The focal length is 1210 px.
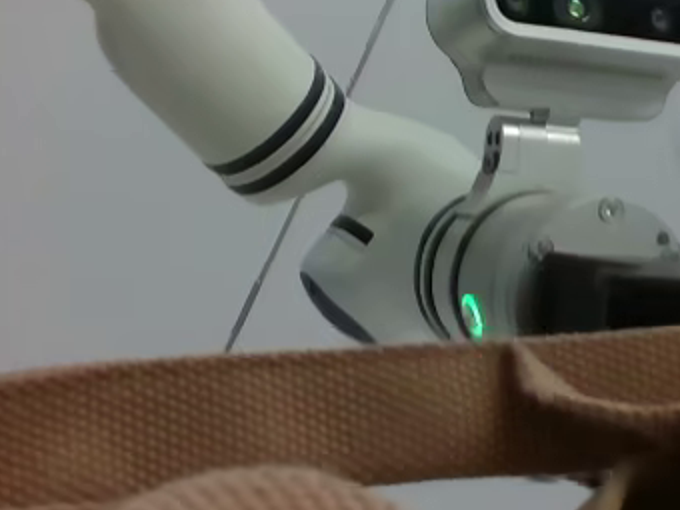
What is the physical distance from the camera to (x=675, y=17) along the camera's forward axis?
0.343 meters

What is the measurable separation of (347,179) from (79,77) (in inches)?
16.46

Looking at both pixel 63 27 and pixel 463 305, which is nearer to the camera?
pixel 463 305

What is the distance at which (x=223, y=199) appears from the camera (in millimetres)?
836

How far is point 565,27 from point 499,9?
0.020 m

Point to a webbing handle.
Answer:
(273,417)

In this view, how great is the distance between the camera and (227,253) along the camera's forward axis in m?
0.842

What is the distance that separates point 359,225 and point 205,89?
0.252 ft

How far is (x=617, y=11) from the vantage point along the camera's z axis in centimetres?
33.9

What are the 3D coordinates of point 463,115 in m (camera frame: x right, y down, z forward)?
(0.088, -0.100, 0.859)

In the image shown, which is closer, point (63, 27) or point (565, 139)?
point (565, 139)

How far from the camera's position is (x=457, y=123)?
0.859m

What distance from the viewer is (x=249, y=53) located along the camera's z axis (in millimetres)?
416

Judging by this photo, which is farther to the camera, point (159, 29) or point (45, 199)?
point (45, 199)

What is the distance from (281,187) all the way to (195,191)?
40.5 centimetres

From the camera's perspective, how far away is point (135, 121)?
822 millimetres

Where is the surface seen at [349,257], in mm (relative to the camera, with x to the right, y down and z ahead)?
(3, 1, 444)

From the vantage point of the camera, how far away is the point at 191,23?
406 mm
